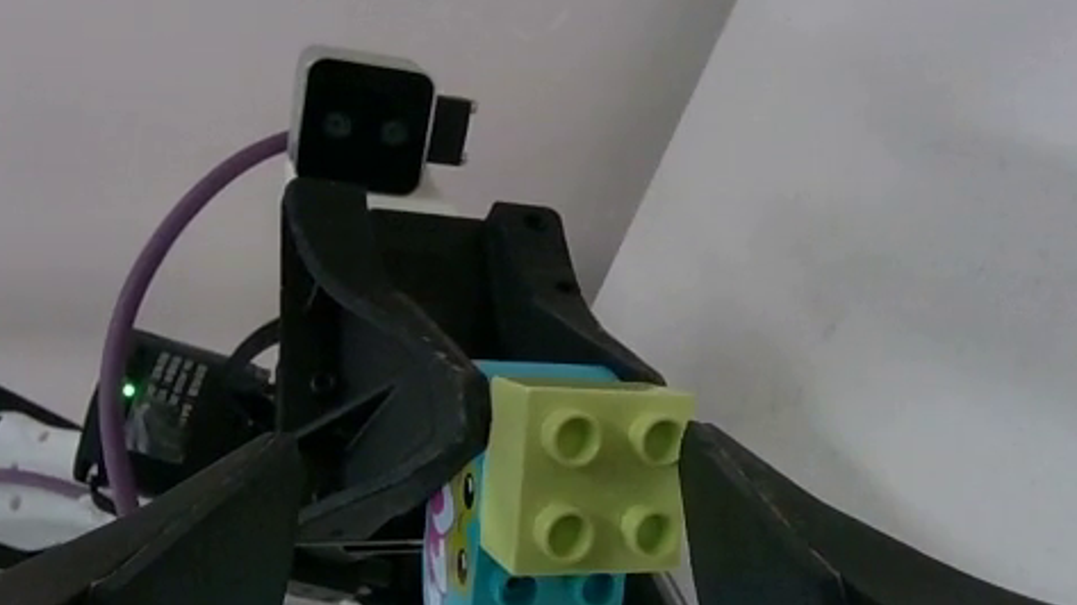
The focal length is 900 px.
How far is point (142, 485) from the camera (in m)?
0.301
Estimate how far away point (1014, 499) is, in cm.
30.5
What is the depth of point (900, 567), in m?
0.086
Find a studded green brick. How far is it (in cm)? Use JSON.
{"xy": [579, 483], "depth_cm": 15.0}
